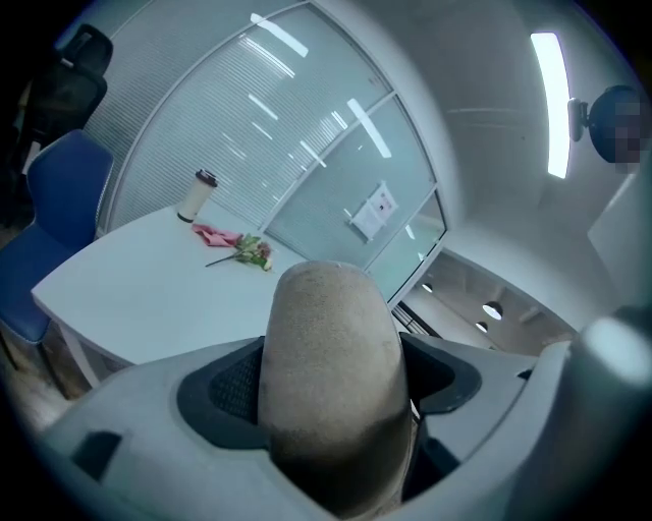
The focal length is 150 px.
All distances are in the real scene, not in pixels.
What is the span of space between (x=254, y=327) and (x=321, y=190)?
101.3 centimetres

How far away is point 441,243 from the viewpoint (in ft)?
6.831

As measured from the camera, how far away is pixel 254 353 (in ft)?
0.209

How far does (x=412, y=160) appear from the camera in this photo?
1.243m

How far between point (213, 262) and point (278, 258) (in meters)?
0.432

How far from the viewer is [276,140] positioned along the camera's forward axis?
79.3 centimetres

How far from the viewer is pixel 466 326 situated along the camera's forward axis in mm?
4039

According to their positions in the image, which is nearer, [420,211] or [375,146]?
[375,146]

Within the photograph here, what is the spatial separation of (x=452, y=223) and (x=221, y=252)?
274.8 centimetres

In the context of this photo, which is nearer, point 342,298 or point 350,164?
point 342,298

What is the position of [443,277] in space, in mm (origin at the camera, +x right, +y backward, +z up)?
(3581, -4251, -534)

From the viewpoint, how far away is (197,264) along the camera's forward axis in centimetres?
33.5

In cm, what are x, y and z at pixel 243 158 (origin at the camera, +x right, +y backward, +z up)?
(-52.9, -76.5, 62.6)

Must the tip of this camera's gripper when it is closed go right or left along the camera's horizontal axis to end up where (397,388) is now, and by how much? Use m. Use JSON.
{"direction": "right", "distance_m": 0.022}

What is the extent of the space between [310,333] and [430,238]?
247.7 centimetres

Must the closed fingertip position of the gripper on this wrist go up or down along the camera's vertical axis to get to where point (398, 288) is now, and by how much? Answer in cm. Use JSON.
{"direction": "down", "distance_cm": 37.2}

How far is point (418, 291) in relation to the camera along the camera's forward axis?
18.206ft

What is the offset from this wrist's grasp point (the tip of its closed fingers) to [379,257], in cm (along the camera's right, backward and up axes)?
(52.3, -152.7, 8.2)

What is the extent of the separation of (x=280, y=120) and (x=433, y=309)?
6447mm

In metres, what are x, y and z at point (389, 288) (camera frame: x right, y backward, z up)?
(0.840, -2.104, -0.401)

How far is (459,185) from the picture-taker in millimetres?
1676

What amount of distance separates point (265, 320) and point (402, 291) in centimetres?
222.5

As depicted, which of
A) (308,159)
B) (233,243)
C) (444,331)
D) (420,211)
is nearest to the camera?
(233,243)

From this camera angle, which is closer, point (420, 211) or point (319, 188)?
point (319, 188)

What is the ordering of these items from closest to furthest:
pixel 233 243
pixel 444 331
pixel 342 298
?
pixel 342 298, pixel 233 243, pixel 444 331

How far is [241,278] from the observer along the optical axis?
1.466 ft

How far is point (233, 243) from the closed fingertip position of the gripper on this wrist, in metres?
0.591
